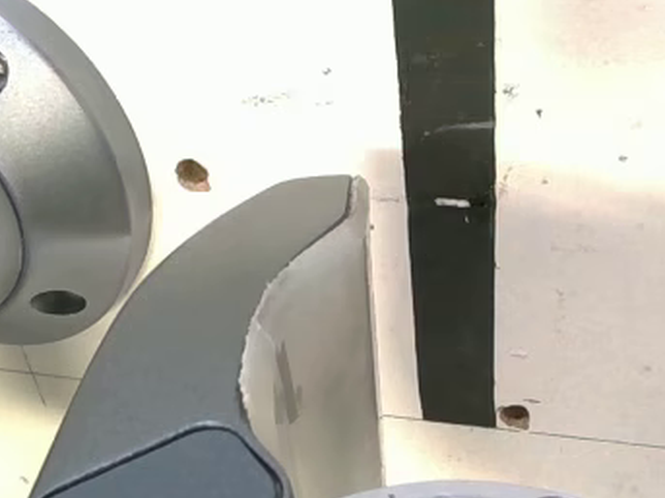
Is it the point at column 221, row 192 or the point at column 499, row 144 that's farther from the camera?
A: the point at column 221, row 192
B: the point at column 499, row 144
Answer:
A
Is the point at column 293, row 82 in excess of 400 mm from the lens?
A: Yes
B: No
Answer:
B
Are the camera and the point at column 146, row 37 separated by more than 300 mm?
A: Yes
B: No
Answer:
B
What is the distance between the point at column 491, row 190 and the point at column 392, row 93, measured point to point?
A: 54 mm
B: 30 mm
Answer:
B
How much is the distance from the point at column 221, row 192 to the point at column 499, row 144?
A: 68 mm
B: 23 mm
C: 116 mm
D: 40 mm
Answer:
A
